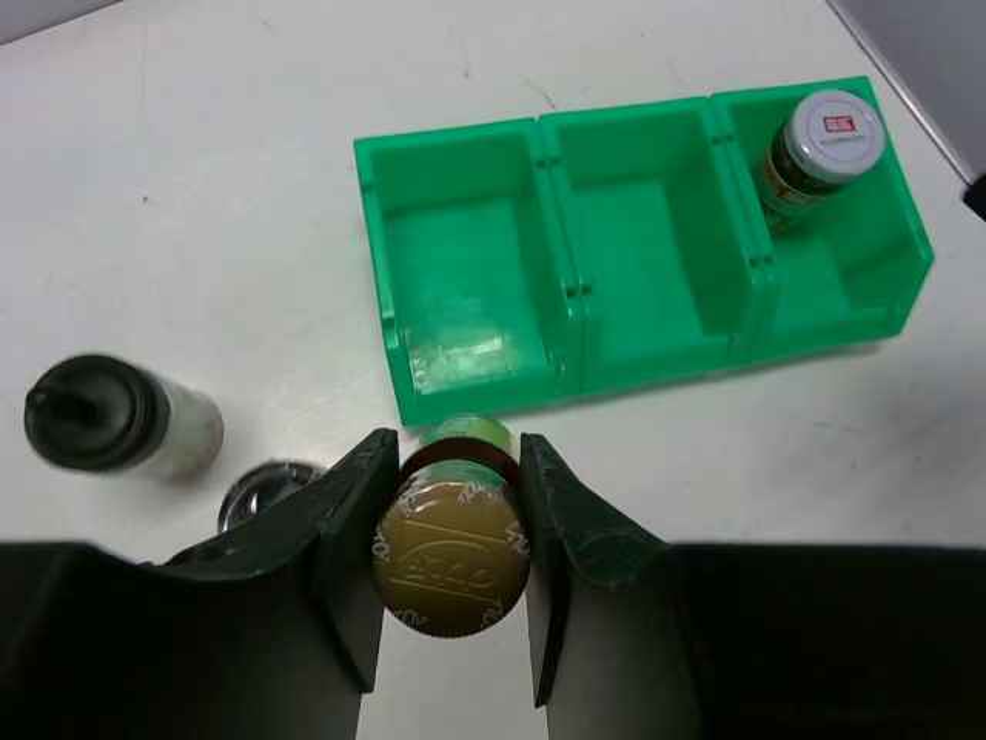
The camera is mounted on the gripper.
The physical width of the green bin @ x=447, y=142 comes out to 0.186 metres.
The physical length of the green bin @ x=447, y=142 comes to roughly 0.359 metres.
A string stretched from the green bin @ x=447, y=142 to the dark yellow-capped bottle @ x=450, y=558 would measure 0.337 metres.
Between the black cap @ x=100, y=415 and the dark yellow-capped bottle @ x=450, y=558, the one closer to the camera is the dark yellow-capped bottle.
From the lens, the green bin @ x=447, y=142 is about 0.386 metres away.
